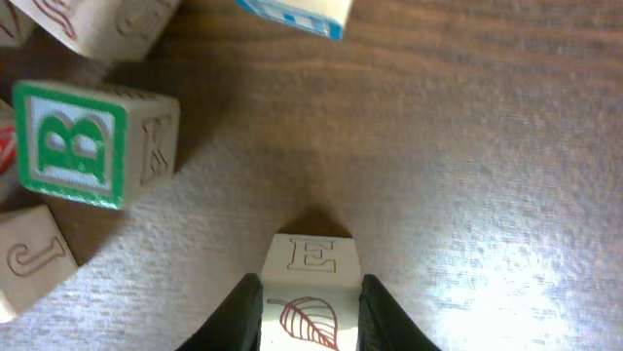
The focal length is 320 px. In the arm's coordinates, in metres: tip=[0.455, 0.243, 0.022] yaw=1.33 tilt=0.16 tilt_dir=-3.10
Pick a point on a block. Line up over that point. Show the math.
Block: at (37, 263)
Going straight down, the gripper lands at: (308, 290)
Error right in the image ≈ -0.099 m
Error up in the image ≈ -0.003 m
Image right, in the arm's axes = (cos(yaw), sin(yaw)) = (cos(1.33), sin(1.33)) = (0.238, 0.971)
Image up, in the arm's axes = (-sin(yaw), cos(yaw)) = (-0.971, 0.238)
Move = error right · image right + error up · image up = -0.099 · (0.238, 0.971) + (-0.003) · (-0.971, 0.238) = (-0.021, -0.097) m
Goal = tip + move = (0.455, 0.243) + (-0.021, -0.097) = (0.434, 0.146) m
Distance to move = √((-0.021)² + (-0.097)²) = 0.099 m
Already lined up (within 0.02 m)? 0.099 ≥ 0.02, so no
